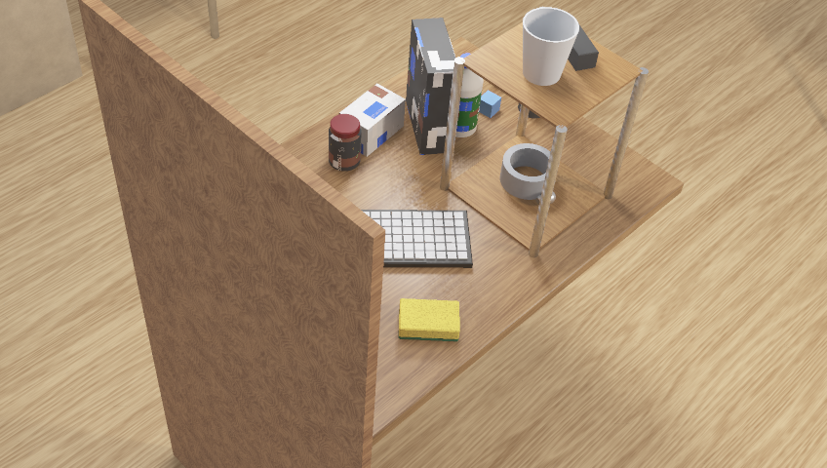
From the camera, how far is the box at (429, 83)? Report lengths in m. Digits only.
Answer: 1.93
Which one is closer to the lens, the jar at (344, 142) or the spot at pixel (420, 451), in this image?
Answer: jar at (344, 142)
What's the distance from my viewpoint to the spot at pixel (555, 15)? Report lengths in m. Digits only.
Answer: 1.73
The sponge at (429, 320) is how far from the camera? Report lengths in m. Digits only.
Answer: 1.76
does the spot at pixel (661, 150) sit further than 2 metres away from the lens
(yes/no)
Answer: Yes
